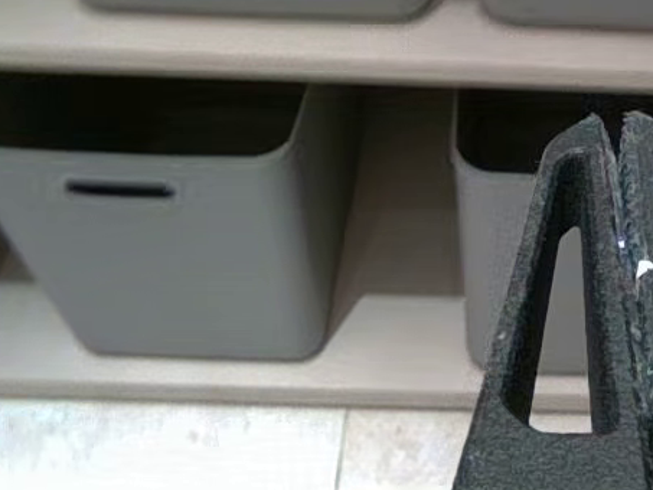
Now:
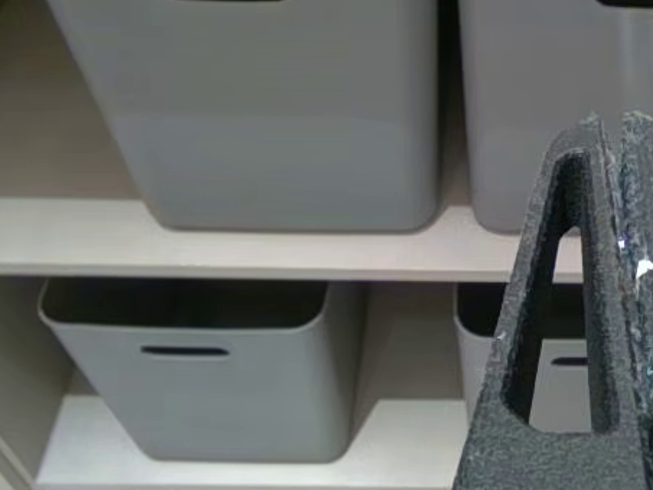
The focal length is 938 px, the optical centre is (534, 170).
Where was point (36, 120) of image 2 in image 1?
out of view
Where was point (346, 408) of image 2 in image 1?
[325, 283]
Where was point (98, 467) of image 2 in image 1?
[28, 361]
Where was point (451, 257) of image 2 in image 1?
[452, 55]
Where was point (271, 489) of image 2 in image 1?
[233, 393]
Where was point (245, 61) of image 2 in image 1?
out of view
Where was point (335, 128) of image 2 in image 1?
out of view
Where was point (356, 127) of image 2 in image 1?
out of view
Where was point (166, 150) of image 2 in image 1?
out of view
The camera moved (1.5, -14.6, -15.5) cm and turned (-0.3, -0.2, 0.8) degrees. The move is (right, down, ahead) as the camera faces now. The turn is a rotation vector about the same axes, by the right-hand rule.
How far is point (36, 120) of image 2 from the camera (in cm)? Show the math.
Same point in image 1: out of view, so can't triangulate
Estimated depth ≈ 82.2 cm
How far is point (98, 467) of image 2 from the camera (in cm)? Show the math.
Same point in image 1: (28, 361)
Lens distortion: small
Without the rotation = (28, 361) rotated by (0.3, 0.2, -0.8) degrees = (35, 363)
Shift in y = 363 - 467 = -104 px
Pixels from centre = 363 - 170 = 193 px
Depth = (focal length * move down - pixels from centre * move ahead) / shift = (938 * (-14.6) - 193 * (-15.5)) / (-104) = (-13694.8 - (-2991.5)) / (-104) = -10703.3 / (-104) = 102.9 cm
